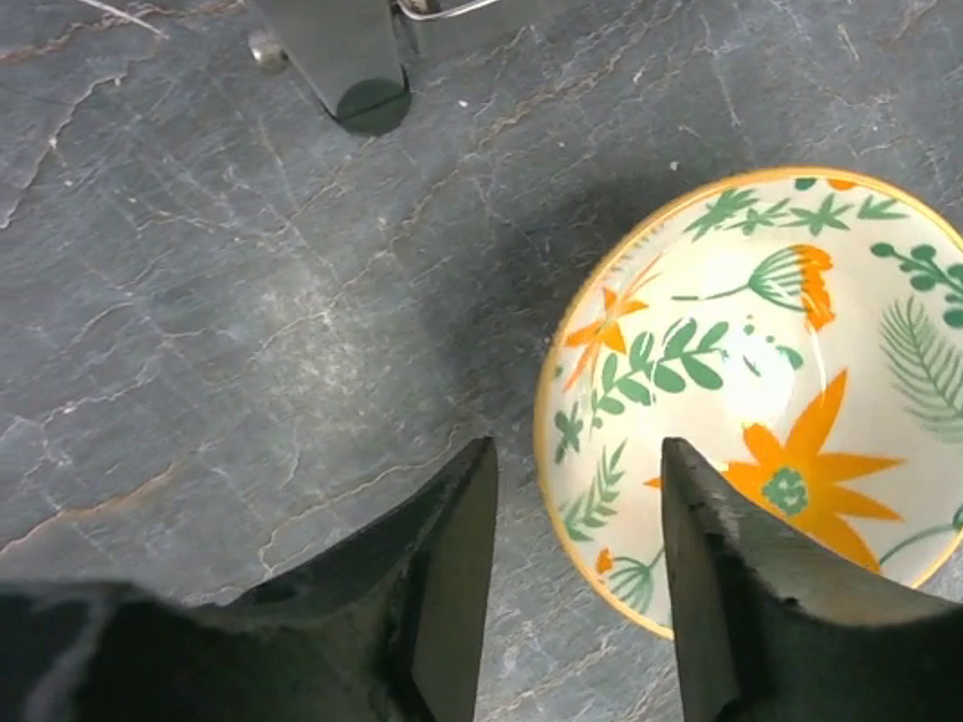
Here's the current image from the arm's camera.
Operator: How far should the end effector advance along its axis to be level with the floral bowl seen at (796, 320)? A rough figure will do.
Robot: Approximately 54 mm.
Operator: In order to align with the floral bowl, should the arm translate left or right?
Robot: Right.
